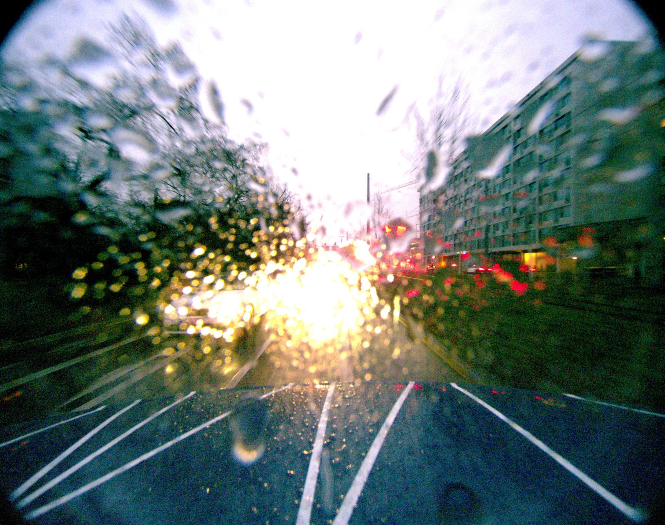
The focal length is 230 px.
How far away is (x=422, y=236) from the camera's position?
36.6 meters

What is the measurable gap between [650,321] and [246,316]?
10.1 meters

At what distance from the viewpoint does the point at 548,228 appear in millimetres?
38371

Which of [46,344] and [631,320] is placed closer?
[46,344]

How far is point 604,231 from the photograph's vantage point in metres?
24.4

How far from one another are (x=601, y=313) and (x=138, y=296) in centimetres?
1570

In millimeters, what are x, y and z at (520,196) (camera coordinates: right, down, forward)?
(35503, -13001, 44447)

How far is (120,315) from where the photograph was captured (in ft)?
25.8

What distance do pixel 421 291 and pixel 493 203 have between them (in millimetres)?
51887

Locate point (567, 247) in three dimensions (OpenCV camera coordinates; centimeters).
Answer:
(3749, -286, 3742)

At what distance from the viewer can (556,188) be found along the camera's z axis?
122 feet

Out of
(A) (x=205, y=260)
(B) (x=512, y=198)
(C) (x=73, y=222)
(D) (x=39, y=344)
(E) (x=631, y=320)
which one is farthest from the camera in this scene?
(B) (x=512, y=198)

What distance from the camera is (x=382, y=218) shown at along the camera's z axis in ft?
54.6

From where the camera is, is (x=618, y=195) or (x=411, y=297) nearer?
(x=411, y=297)

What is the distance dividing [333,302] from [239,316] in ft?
31.7

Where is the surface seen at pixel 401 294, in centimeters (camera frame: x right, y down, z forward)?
(320, 141, 1104)

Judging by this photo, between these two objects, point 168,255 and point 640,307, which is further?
point 168,255

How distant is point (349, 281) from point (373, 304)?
19.7 feet

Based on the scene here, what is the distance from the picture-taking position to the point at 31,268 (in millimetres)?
32388

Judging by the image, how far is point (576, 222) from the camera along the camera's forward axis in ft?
112

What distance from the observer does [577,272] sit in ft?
112

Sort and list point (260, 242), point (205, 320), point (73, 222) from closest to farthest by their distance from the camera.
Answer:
point (205, 320) → point (73, 222) → point (260, 242)

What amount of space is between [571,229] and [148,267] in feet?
151
